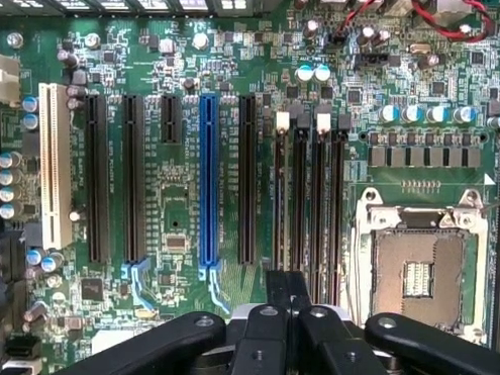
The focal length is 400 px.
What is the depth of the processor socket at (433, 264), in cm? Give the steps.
True size ≈ 8.0 cm
Opposite edges: (344, 263), (486, 266)
Apparent size = √((486 - 344)² + (266 - 263)²) = 142 px
Depth = focal length · true size / apparent size = 400 · 8.0 / 142 = 22.5 cm
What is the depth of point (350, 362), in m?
0.08
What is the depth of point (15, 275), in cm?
21.2
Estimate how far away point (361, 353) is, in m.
0.09
